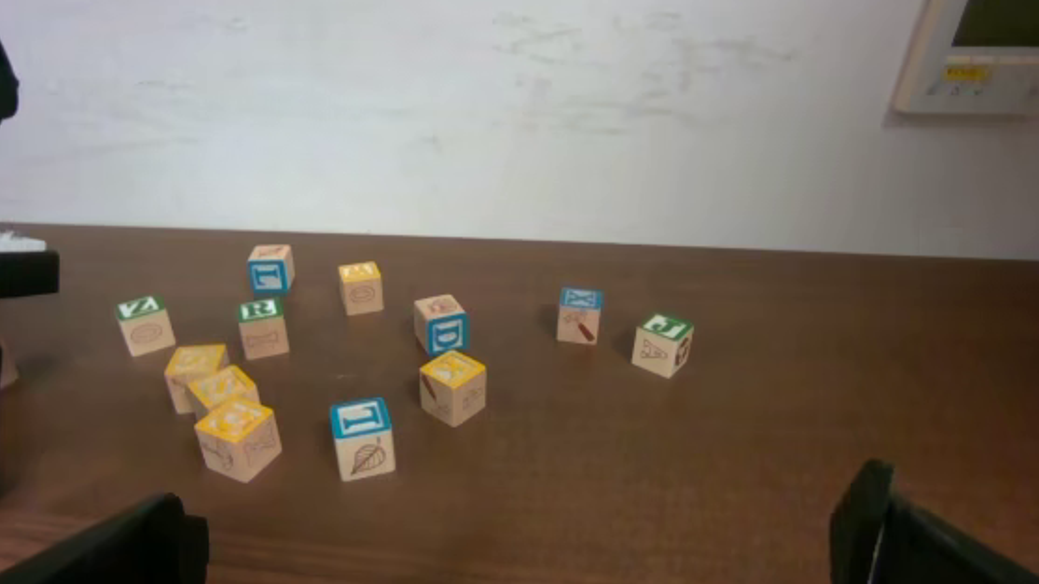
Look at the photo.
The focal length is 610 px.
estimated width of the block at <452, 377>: 40 mm
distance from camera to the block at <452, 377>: 364 mm
